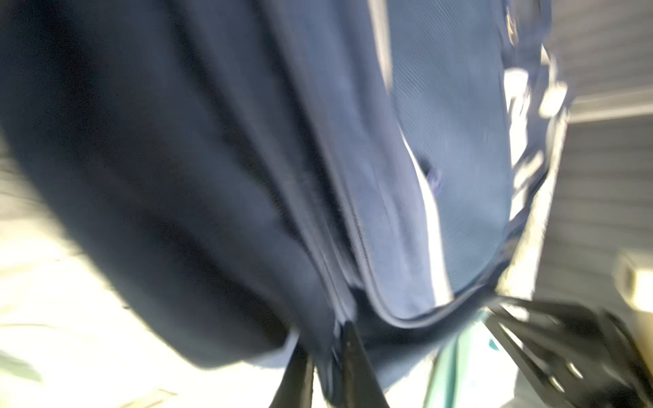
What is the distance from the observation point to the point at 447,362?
0.346 metres

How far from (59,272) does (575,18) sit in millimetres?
745

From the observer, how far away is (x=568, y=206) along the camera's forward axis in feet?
2.006

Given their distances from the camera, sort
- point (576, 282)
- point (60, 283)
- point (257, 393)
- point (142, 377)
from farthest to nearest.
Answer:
point (576, 282) > point (257, 393) > point (142, 377) > point (60, 283)

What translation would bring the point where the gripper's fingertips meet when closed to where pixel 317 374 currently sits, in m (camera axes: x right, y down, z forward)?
(-0.003, 0.007, -0.011)

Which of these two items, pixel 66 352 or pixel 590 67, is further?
pixel 590 67

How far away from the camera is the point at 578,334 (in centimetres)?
20.2

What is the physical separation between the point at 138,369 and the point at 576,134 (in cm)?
97.9

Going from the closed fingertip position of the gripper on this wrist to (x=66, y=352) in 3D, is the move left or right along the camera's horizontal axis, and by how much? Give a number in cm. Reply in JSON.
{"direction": "left", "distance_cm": 12.9}

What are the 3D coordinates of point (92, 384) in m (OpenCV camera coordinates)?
(-0.124, 0.089, 0.121)

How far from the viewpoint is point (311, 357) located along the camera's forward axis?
7.5cm

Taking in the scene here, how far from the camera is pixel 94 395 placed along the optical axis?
0.399ft

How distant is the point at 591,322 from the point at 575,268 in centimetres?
53.6

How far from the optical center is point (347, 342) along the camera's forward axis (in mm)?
79

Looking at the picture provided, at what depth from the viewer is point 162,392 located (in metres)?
0.140

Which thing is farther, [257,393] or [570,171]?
[570,171]

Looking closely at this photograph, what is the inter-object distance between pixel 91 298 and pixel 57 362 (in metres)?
0.031

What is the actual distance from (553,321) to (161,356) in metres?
0.334

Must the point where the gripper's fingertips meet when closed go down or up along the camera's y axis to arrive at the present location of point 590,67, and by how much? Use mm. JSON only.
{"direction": "up", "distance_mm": 334}

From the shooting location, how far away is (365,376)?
6.6cm

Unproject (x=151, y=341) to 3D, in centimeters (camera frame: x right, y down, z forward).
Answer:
(-10.3, 7.5, 13.4)

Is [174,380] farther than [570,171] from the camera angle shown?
No

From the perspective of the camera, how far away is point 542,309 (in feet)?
0.741

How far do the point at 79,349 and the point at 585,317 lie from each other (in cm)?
37.9

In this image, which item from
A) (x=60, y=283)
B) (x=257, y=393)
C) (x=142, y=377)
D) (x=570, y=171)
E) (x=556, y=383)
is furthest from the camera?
(x=570, y=171)

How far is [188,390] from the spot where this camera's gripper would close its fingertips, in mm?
121

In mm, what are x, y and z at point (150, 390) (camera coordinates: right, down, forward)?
(-105, 104, 136)
